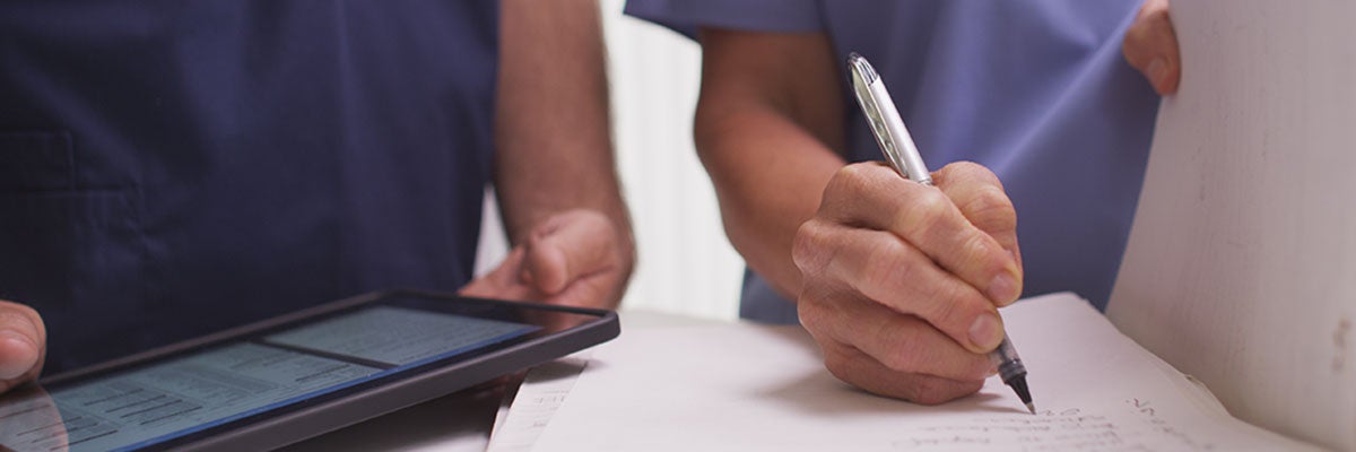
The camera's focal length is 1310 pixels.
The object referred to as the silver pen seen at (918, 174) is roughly 135 millimeters long.
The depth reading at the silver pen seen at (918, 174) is 435 millimeters.
